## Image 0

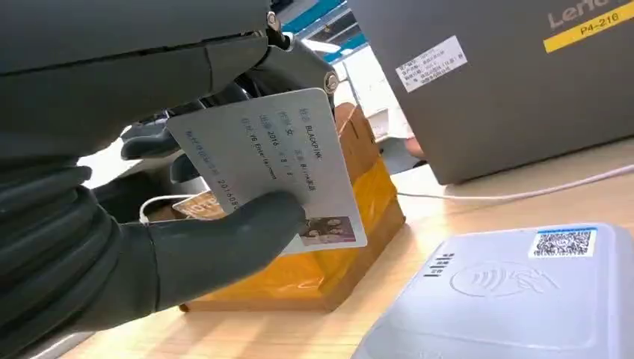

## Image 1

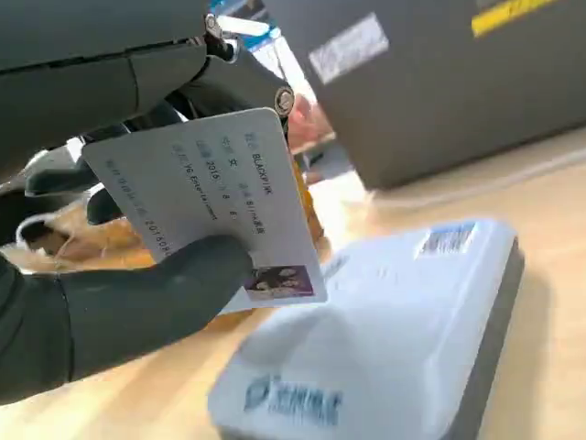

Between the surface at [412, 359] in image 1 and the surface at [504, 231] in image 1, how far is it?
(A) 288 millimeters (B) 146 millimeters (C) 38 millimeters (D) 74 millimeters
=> D
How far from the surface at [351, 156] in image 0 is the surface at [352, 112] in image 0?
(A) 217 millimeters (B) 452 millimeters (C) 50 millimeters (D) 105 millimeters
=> C
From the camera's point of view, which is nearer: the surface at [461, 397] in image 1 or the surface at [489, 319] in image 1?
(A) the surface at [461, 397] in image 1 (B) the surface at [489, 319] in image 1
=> A
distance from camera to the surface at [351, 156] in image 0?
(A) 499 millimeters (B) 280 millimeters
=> B
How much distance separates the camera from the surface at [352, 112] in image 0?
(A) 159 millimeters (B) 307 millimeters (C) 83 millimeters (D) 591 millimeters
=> B
